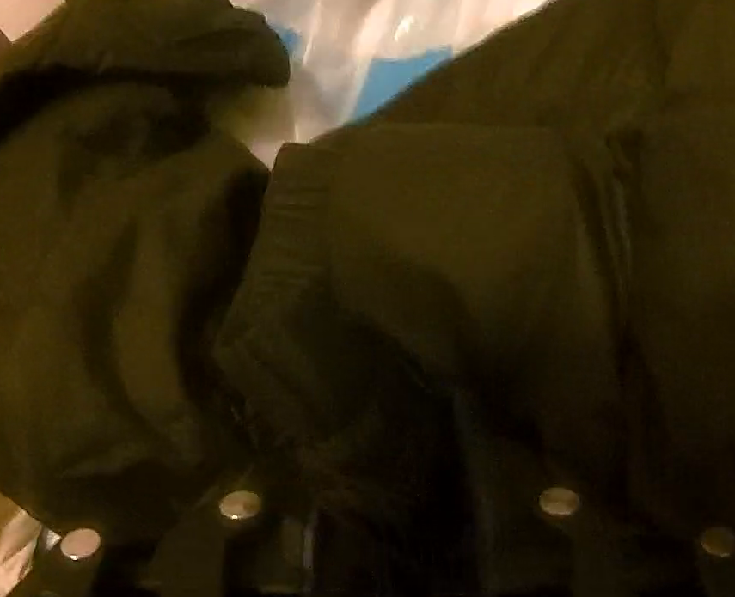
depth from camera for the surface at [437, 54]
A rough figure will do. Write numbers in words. Twenty-six centimetres
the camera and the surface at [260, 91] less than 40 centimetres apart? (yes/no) Yes
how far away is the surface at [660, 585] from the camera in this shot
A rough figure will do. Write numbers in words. Six centimetres
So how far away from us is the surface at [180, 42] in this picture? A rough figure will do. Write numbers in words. Twenty-two centimetres
